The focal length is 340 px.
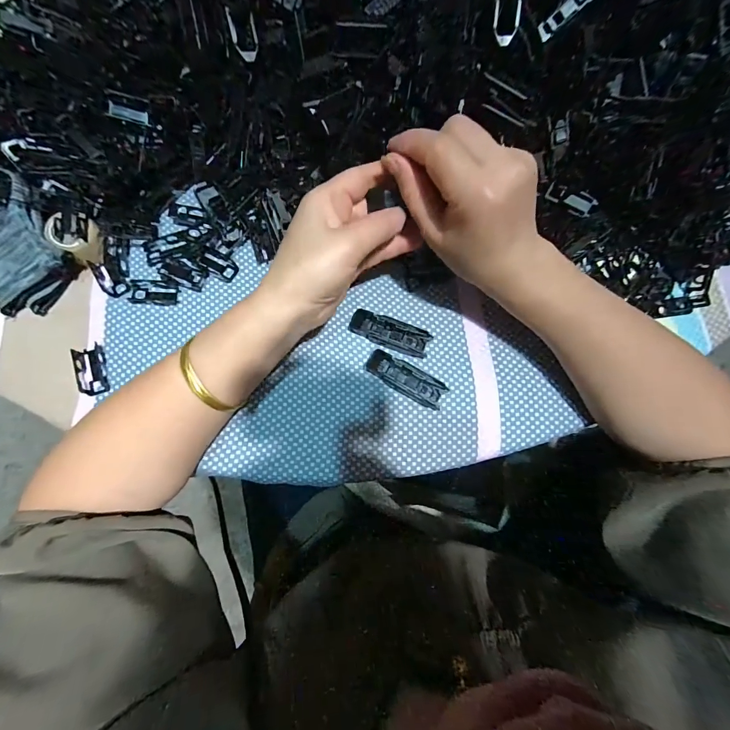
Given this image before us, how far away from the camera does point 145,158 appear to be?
29.0 cm

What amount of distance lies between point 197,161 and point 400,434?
28.7 centimetres

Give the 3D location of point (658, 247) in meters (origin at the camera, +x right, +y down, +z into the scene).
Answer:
(0.251, -0.100, 0.294)

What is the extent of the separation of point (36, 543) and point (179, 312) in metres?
0.18

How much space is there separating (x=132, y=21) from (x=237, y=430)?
1.084 feet

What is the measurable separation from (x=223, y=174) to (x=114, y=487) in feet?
0.83

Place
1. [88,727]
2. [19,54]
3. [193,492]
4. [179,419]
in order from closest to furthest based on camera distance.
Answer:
[88,727] → [179,419] → [19,54] → [193,492]

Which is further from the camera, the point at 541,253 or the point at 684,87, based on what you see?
the point at 684,87

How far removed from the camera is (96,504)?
0.694 feet

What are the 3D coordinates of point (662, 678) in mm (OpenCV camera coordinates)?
(147, 155, 170)

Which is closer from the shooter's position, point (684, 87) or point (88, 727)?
point (88, 727)

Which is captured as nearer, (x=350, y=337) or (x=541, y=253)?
(x=541, y=253)

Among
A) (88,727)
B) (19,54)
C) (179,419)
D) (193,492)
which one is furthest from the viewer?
(193,492)

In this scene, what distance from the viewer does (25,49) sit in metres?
0.27

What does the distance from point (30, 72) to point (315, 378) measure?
1.076 ft

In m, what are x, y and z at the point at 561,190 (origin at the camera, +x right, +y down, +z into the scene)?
(0.166, -0.147, 0.290)

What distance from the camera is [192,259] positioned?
0.993ft

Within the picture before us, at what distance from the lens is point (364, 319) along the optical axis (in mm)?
294

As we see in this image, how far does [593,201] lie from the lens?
0.28 m

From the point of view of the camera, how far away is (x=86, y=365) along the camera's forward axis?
11.14 inches

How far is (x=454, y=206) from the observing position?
196 mm

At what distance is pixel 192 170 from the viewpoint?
296 mm

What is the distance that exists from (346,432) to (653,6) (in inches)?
17.04
